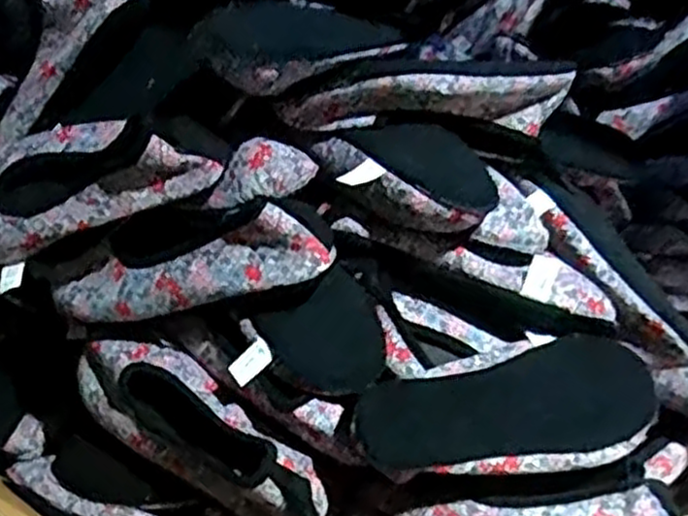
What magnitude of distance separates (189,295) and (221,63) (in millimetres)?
179

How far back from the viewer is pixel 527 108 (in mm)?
682

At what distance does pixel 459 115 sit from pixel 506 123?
46mm

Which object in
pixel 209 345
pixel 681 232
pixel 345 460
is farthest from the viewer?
pixel 681 232

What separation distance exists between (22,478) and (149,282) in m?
0.208

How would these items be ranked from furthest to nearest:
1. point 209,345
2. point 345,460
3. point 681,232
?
1. point 681,232
2. point 209,345
3. point 345,460

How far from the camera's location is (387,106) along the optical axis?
63.5 cm

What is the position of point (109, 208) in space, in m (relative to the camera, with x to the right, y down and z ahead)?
(-0.180, -0.038, 0.581)

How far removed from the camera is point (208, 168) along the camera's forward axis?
0.584m

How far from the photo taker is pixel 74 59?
637 millimetres

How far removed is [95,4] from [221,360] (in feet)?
1.022

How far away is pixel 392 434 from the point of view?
0.545 metres

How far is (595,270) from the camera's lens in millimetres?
686

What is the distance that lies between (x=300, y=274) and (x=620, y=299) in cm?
28.5

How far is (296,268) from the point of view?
57.7cm

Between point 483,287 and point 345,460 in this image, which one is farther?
point 483,287

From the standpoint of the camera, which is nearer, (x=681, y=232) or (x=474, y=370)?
(x=474, y=370)

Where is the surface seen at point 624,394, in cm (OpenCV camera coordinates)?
(22.5, 11.0, 63.0)

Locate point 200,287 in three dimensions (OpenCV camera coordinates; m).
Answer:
(-0.111, 0.023, 0.589)

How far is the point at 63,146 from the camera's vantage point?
598 mm

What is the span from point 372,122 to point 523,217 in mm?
146

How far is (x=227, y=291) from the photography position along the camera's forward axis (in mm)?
583

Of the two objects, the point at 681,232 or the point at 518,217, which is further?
the point at 681,232
